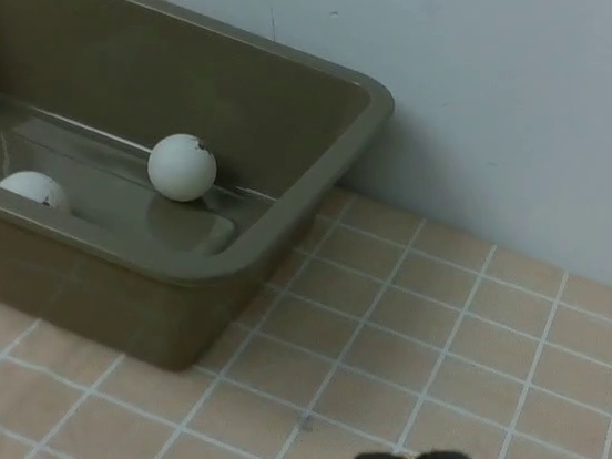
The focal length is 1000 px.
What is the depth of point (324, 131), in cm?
61.2
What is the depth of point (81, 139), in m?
0.63
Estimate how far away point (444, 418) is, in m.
0.51
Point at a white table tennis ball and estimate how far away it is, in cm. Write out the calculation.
Location: (181, 157)
Opposite edges: (148, 167), (215, 167)
Span in the image = 215 - 148 = 67 px
Actual span ~ 3.9 cm
Depth = focal length * actual span / span in the image = 1000 * 3.9 / 67 = 58.2 cm
